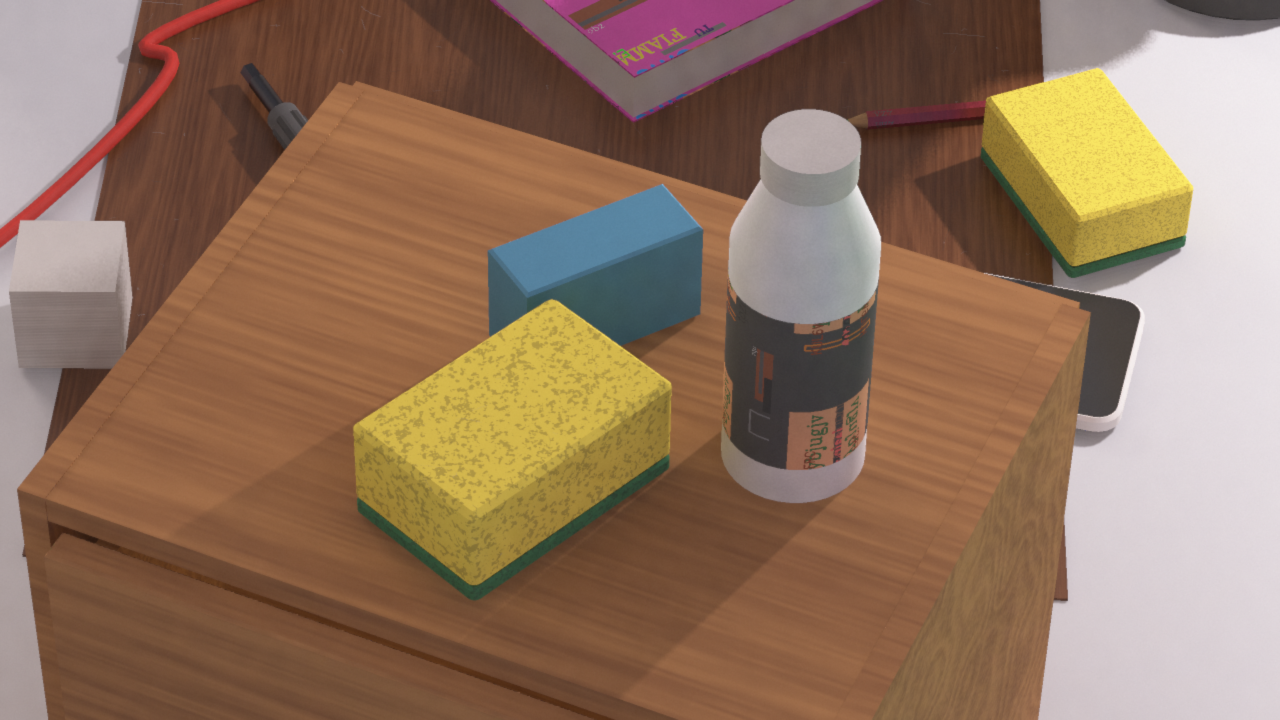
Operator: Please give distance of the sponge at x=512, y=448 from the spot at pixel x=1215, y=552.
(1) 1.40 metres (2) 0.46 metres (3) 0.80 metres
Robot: 2
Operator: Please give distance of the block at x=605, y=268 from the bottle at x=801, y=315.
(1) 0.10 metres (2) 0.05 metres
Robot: 1
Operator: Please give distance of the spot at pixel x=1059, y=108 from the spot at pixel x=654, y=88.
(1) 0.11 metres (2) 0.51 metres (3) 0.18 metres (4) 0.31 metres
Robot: 3
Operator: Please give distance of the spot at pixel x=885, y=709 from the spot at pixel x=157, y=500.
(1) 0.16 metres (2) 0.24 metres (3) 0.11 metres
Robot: 2
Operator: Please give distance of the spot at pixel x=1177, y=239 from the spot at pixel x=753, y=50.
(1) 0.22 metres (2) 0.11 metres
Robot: 1
